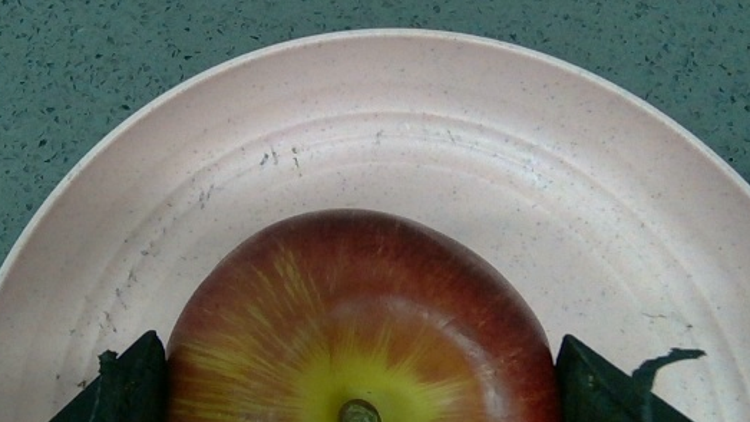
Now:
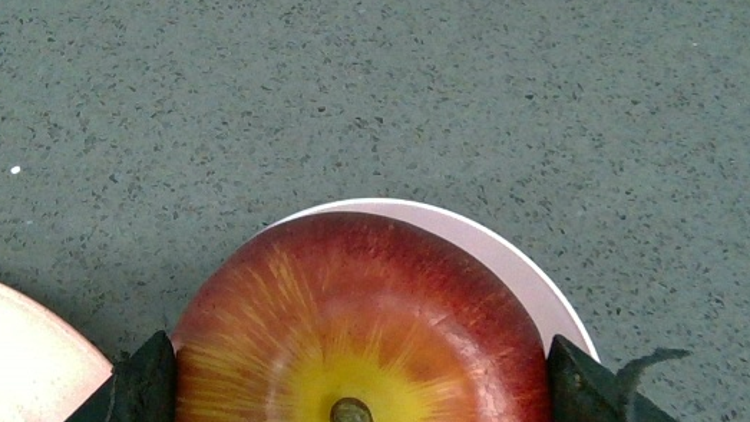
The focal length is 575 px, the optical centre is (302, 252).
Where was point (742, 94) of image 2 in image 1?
out of view
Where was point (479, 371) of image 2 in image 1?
moved
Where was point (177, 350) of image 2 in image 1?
on the gripper
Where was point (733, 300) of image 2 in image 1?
out of view
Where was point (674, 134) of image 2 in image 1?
out of view
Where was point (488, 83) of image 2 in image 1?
out of view
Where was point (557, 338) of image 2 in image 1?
on the gripper
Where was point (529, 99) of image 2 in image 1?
out of view
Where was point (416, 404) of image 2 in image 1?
moved
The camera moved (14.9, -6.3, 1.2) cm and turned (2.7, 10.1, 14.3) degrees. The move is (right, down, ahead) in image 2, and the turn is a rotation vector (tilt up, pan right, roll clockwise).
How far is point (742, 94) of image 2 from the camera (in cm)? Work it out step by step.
Match in image 1: out of view, so can't triangulate
Depth by eye ≈ 26.7 cm
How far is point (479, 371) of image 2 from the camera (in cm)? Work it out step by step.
Match in image 1: it moved, so can't triangulate
Depth by eye ≈ 8.9 cm
